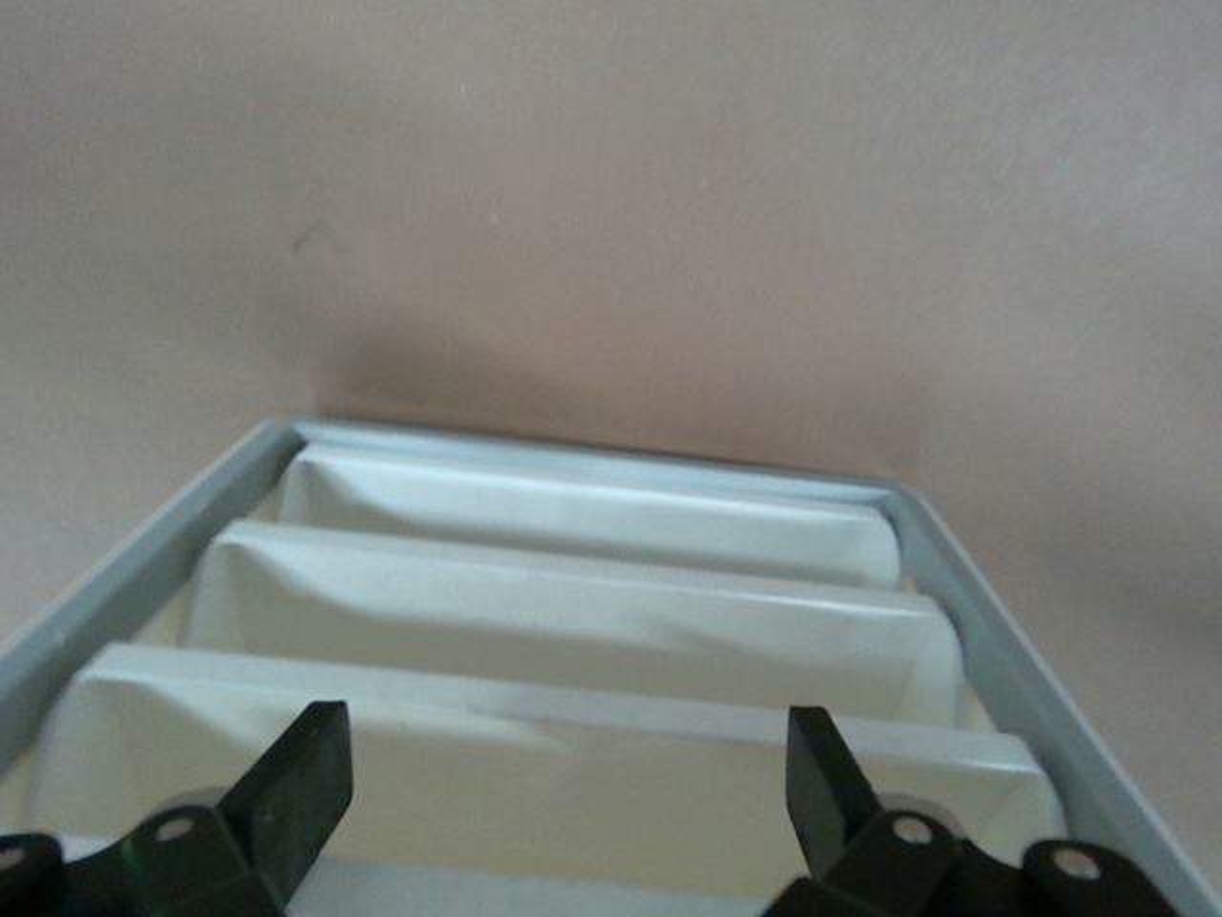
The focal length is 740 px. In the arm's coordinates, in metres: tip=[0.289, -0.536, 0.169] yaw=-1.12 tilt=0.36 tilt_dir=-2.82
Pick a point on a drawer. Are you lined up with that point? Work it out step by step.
Drawer: at (554, 765)
Spot straight below the gripper: (610, 435)
Error right in the image ≈ -0.006 m
Error up in the image ≈ -0.022 m
Image right, in the arm's axes = (cos(yaw), sin(yaw)) = (cos(-1.12), sin(-1.12)) = (0.436, -0.900)
Image up, in the arm's axes = (-sin(yaw), cos(yaw)) = (0.900, 0.436)
Move = error right × image right + error up × image up = -0.006 × (0.436, -0.900) + (-0.022) × (0.900, 0.436) = (-0.022, -0.004) m
Goal = tip + move = (0.289, -0.536) + (-0.022, -0.004) = (0.267, -0.540) m
Length of the move = √((-0.022)² + (-0.004)²) = 0.022 m
Lined up (within 0.02 m)? 0.022 ≥ 0.02, so no
